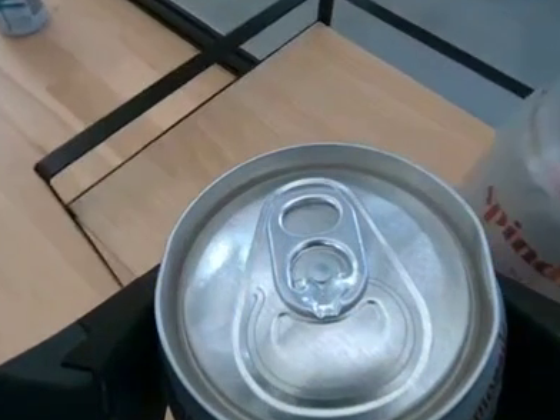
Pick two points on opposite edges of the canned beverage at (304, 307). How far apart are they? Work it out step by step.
True span ≈ 5.9 cm
Edge pixels: (156, 307), (502, 307)
Span in pixels = 502 − 156 = 346 px
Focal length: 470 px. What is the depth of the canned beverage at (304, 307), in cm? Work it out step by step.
Distance = focal length × true span / span in pixels = 470 × 5.9 / 346 = 8.0 cm
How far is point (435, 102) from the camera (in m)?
0.276
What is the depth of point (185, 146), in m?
0.253
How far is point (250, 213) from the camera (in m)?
0.093
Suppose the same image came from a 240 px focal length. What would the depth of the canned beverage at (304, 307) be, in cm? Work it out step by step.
Distance = focal length × true span / span in pixels = 240 × 5.9 / 346 = 4.1 cm
